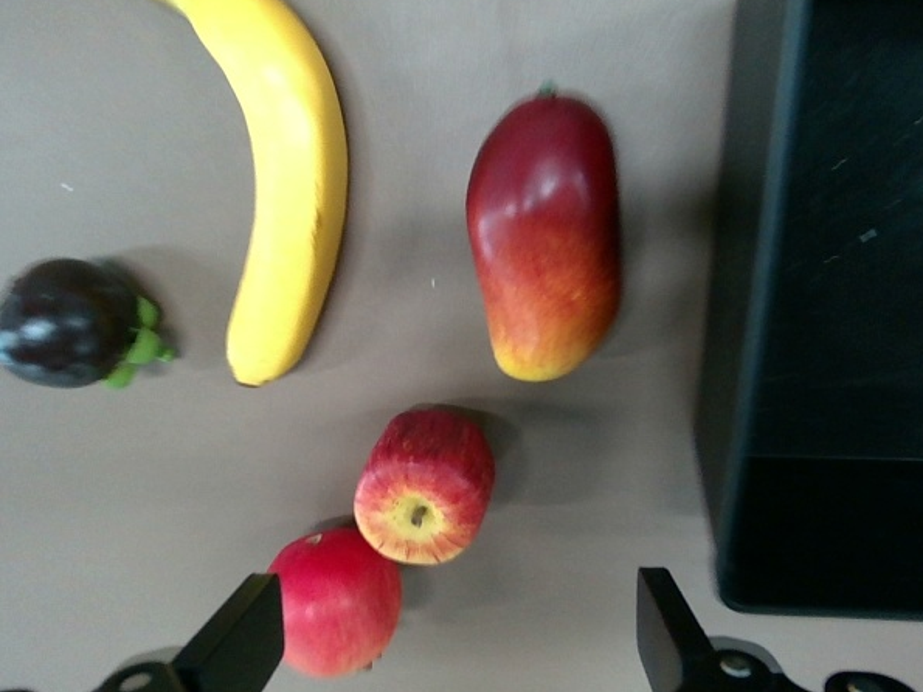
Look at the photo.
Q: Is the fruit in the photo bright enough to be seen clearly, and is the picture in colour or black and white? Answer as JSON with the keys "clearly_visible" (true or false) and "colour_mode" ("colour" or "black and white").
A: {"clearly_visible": true, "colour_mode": "colour"}
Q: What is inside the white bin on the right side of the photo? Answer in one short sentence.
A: The bin on the right is black, not white, and no objects can be seen in the part of it that is in view.
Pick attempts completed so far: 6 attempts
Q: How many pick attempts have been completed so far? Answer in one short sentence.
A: 6 attempts have been completed so far.
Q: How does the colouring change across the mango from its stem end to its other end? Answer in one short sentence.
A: It fades from dark red at the stem end through orange to yellow at the other end.
Q: In this picture, the apple @ <422, 483> is left of the gripper or right?
A: My answer: left.
